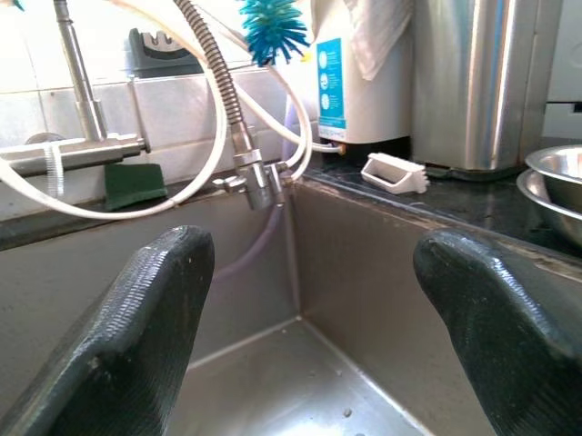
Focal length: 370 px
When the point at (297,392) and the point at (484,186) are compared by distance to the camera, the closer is the point at (484,186).
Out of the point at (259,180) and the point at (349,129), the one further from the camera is the point at (349,129).
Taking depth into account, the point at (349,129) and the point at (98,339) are 395 millimetres apart.
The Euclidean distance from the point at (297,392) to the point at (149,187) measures 286 millimetres.
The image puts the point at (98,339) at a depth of 56 millimetres.
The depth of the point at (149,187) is 401 millimetres.
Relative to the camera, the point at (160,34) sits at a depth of 429 millimetres.
